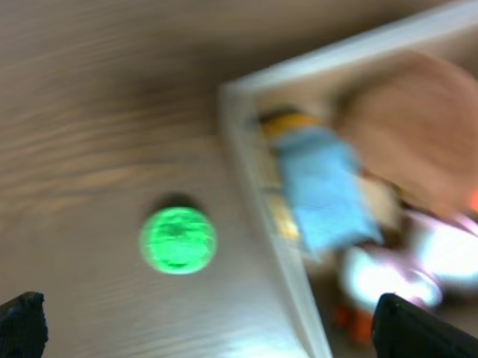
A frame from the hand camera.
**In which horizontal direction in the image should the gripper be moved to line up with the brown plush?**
right

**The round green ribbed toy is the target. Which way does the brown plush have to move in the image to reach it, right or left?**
left

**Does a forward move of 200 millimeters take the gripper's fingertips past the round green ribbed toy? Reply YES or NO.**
YES

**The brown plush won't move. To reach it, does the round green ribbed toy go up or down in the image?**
up

